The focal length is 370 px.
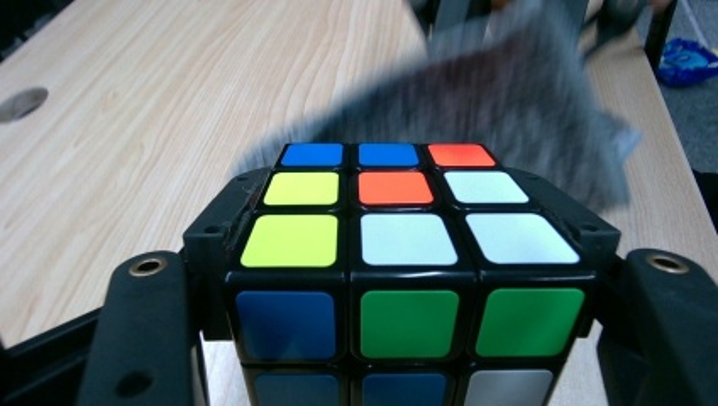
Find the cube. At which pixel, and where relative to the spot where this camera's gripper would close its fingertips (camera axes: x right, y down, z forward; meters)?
[398,246], offset (-0.003, 0.006, -0.043)

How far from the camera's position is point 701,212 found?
0.182m

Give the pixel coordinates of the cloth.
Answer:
[510, 110]

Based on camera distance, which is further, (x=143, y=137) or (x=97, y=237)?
(x=143, y=137)

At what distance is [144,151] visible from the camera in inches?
10.75

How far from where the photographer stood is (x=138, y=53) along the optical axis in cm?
36.0

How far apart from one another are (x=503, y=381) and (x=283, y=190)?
6.1 centimetres

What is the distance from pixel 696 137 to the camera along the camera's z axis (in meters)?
1.024

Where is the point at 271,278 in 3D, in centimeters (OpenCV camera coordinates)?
(-1.5, 1.3, 6.3)

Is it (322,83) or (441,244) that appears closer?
(441,244)

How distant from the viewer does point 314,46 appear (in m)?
0.320

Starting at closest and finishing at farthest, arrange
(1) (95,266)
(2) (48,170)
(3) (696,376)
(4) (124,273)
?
(3) (696,376)
(4) (124,273)
(1) (95,266)
(2) (48,170)

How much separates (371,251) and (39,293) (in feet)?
0.801

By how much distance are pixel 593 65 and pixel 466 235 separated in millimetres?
255

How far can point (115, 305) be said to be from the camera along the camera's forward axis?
60 mm

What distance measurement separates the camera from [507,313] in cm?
6.5

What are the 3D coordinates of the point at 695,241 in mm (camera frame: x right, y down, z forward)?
(161, 18, 174)

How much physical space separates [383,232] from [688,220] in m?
0.192

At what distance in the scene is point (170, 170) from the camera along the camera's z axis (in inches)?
10.15
